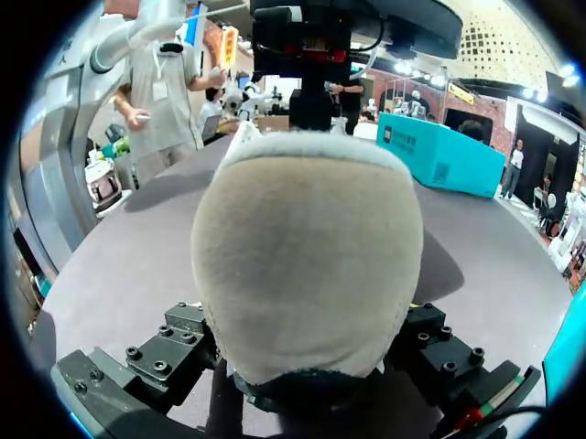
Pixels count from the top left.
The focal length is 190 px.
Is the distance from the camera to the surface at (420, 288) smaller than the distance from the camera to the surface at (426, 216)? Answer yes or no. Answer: yes
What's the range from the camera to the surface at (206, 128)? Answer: It's about 157.0 centimetres away.
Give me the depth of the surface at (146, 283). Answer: I'd estimate 13.2 centimetres.
